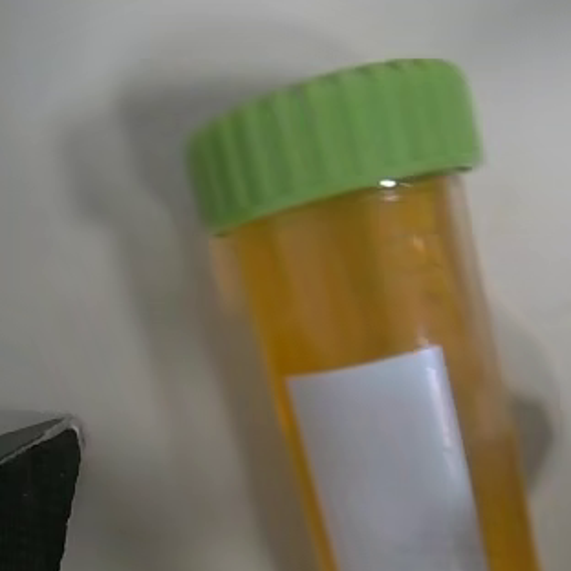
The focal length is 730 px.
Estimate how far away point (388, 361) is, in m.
0.082
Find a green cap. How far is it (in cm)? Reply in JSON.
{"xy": [343, 132], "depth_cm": 7.6}
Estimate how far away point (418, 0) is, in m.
0.096
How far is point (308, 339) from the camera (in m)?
0.084
